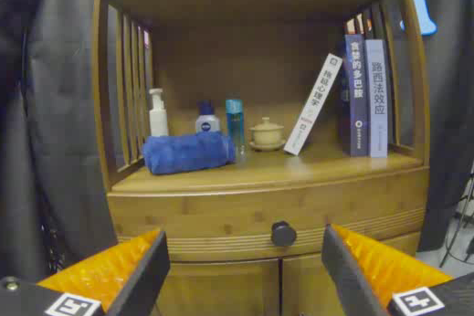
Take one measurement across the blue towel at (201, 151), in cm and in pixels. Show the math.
True span ≈ 17.4 cm
Opposite edges: (144, 156), (234, 149)
Span in the image = sqrt((234 - 144)^2 + (156 - 149)^2) = 90 px
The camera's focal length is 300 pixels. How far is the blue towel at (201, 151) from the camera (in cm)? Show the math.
Depth = focal length * true span / span in the image = 300 * 17.4 / 90 = 58.0 cm
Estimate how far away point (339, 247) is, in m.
0.12
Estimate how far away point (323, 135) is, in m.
0.81
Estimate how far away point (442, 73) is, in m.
0.86
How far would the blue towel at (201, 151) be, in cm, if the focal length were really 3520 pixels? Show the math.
Depth = focal length * true span / span in the image = 3520 * 17.4 / 90 = 680.5 cm
